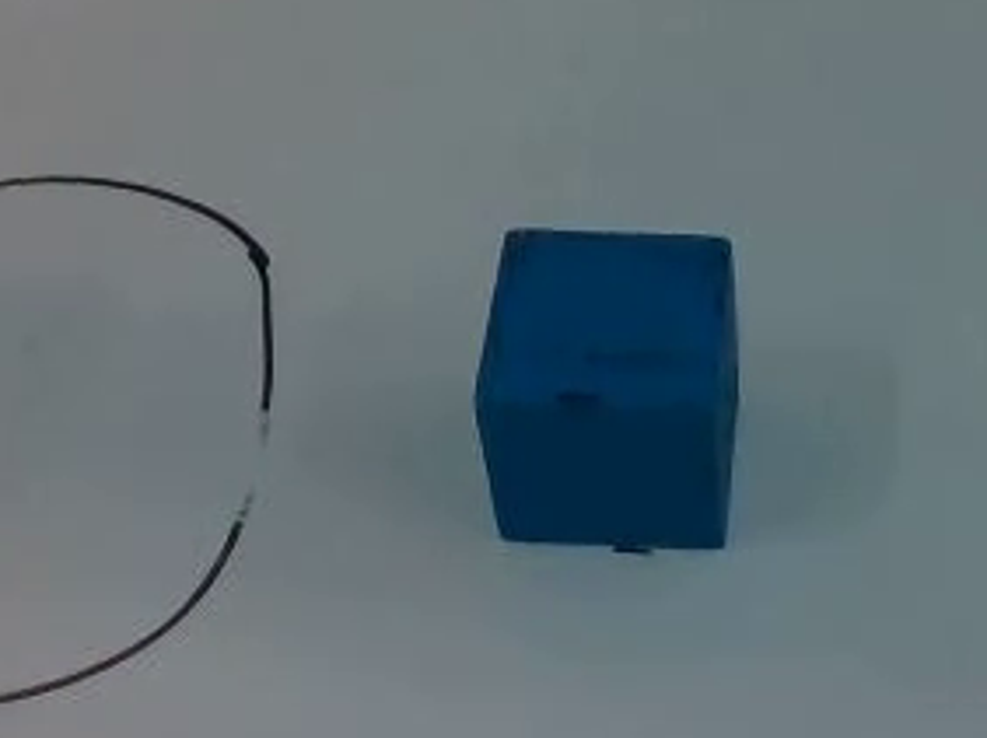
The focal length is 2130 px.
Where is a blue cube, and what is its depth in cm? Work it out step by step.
Location: (607, 369)
Endpoints: (607, 232), (607, 543)
Apparent span = 543 - 232 = 311 px
Real span: about 6.7 cm
Distance from the camera = focal length * real span / apparent span = 2130 * 6.7 / 311 = 45.9 cm
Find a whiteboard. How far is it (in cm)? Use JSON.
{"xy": [141, 113], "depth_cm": 56.1}
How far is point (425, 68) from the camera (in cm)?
57.1
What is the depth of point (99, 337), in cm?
51.0
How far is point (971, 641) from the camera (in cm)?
44.9
